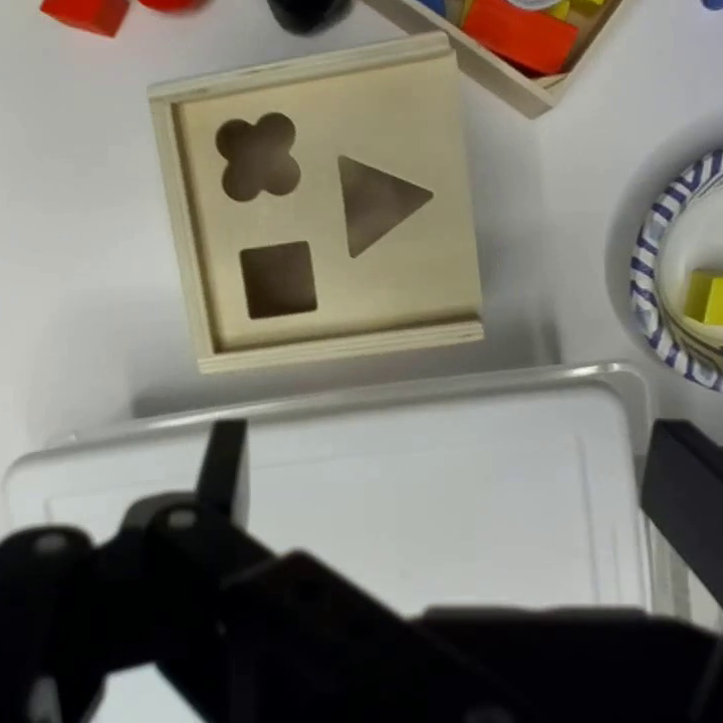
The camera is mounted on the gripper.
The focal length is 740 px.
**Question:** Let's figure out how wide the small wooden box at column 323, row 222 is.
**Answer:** About 14.1 centimetres

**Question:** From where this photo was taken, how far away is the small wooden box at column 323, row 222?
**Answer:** About 35.4 centimetres

